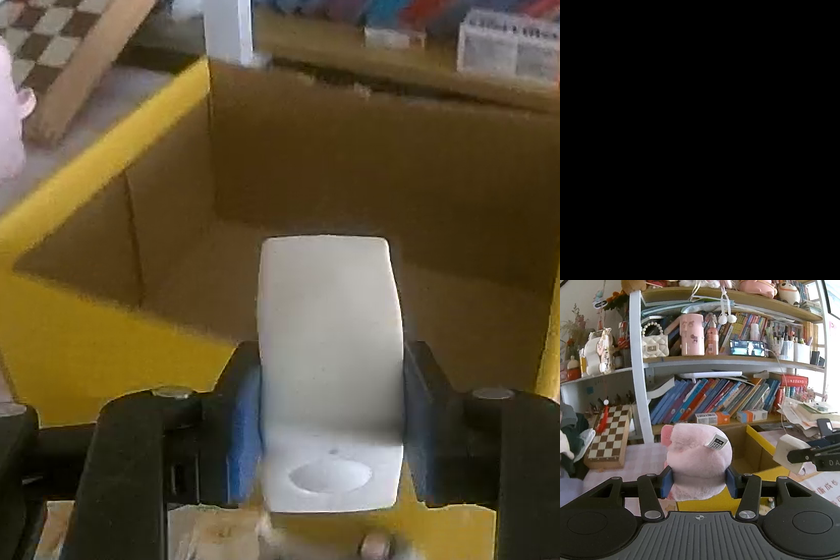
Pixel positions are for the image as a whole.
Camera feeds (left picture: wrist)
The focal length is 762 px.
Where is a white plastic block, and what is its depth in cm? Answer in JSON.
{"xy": [327, 346], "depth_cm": 13.4}
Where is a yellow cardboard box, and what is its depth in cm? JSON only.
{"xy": [514, 203], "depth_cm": 41.7}
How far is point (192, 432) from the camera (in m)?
0.097
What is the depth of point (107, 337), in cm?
27.1
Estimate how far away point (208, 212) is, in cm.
49.4
